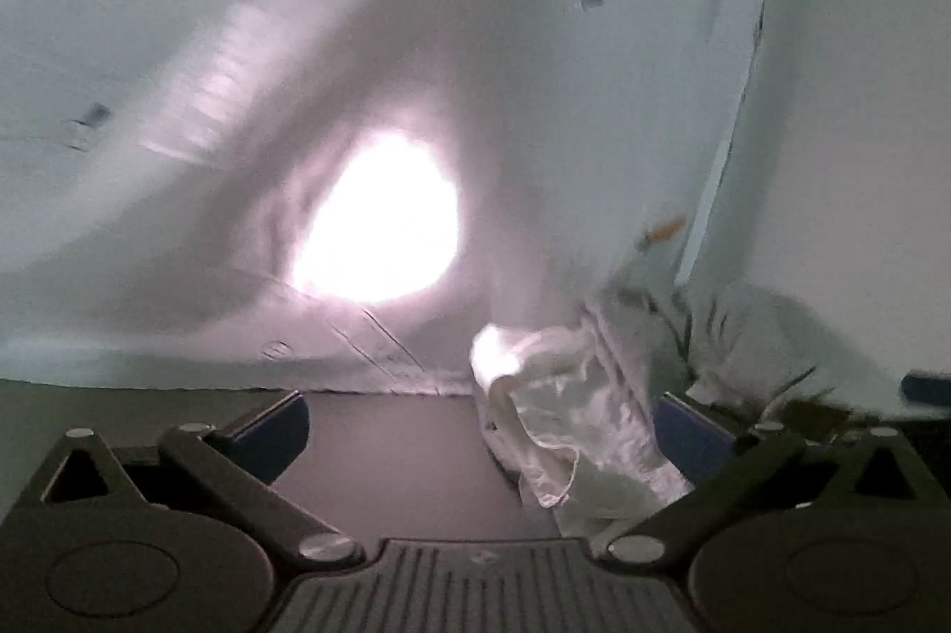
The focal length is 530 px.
### Give me the width of the bright glare at pixel (382, 240), please. Use inches. No need to be exact.
6

